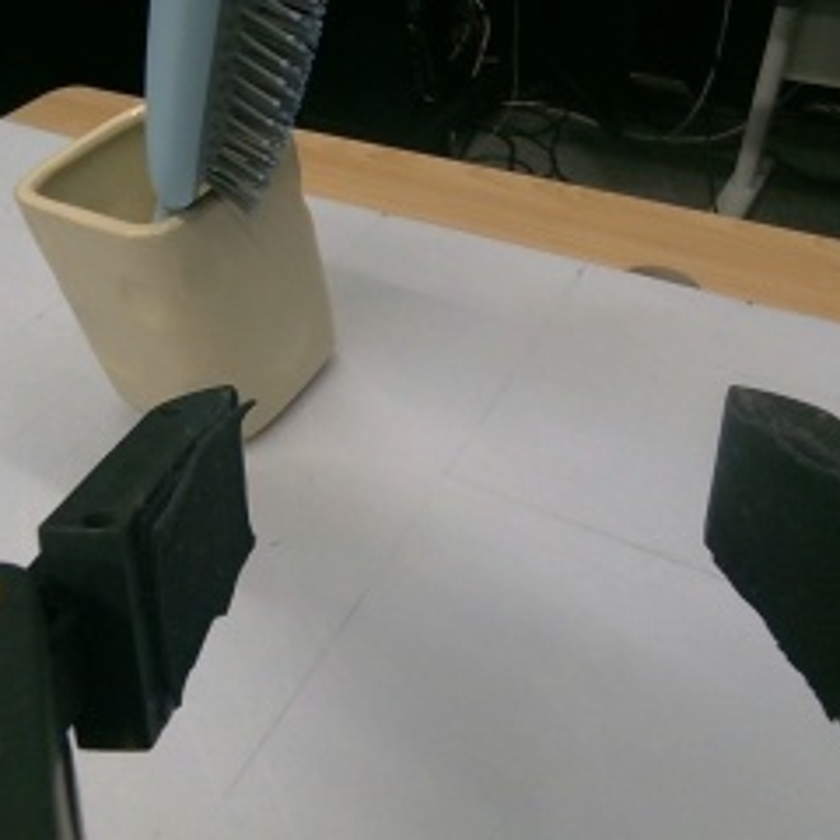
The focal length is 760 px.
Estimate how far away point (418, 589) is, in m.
0.26
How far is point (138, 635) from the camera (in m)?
0.07
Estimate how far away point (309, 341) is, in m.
0.32
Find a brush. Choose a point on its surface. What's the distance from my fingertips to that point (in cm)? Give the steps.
Where the fingertips would meet: pixel (479, 464), depth ≈ 11.2 cm
Brush: pixel (232, 47), depth ≈ 19.7 cm
Ahead = object depth − fingertip depth = 19.7 − 11.2 = 8.5 cm
Right of the fingertips ≈ -5.7 cm
Down from the fingertips ≈ -10.3 cm
Distance = √(ahead² + right² + down²) = √(8.5² + (-5.7)² + (-10.3)²) = 14.5 cm
